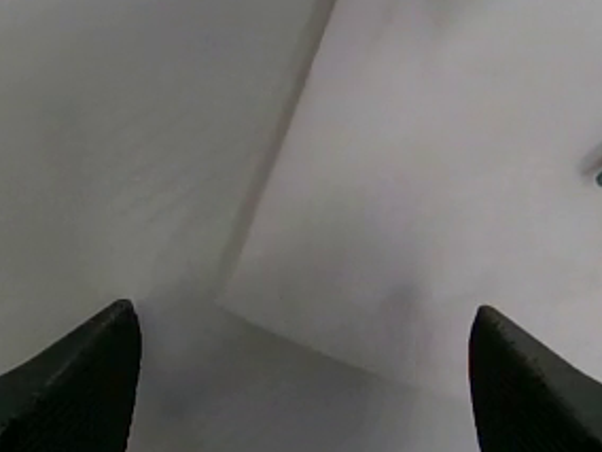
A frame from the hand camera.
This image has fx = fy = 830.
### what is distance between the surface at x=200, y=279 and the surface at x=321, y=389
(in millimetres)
33 millimetres

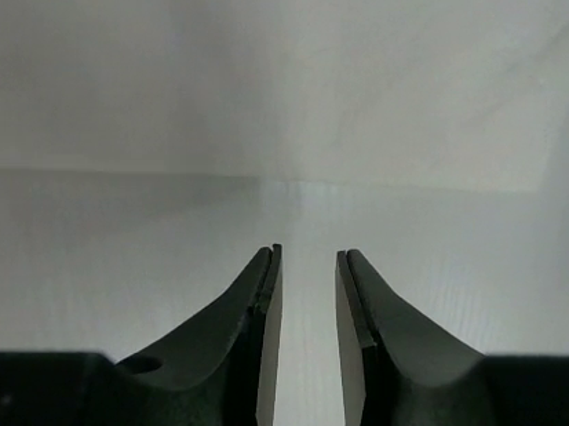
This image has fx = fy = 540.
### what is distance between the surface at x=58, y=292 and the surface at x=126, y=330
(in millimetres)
25 millimetres

